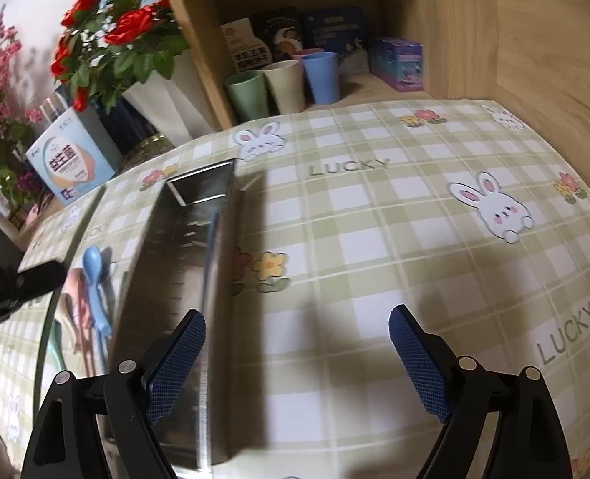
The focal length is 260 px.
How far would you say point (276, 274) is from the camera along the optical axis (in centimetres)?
20.8

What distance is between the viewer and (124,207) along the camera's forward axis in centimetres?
35.3

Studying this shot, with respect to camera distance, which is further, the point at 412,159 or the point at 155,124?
the point at 155,124

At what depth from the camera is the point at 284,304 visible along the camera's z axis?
18.9cm

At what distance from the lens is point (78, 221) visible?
0.39 metres

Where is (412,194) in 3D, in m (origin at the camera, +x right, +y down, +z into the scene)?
(0.114, -0.044, 0.231)

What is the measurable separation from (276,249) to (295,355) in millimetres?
96

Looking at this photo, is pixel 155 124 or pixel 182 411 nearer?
pixel 182 411

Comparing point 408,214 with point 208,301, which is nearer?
point 208,301

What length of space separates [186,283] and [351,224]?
0.16 metres

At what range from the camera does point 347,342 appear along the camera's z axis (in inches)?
6.23

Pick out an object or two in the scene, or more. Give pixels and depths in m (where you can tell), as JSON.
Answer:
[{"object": "wooden shelf", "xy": [508, 43]}, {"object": "blue chopstick", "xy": [212, 243], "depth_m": 0.189}, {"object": "tray", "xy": [165, 260], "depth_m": 0.243}]

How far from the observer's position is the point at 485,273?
161mm

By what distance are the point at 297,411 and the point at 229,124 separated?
423 millimetres

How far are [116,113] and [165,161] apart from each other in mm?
341

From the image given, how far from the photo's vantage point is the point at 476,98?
14.20 inches

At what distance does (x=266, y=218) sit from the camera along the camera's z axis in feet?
0.83

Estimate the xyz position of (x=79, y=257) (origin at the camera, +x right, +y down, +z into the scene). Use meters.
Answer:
(-0.344, 0.026, 0.306)
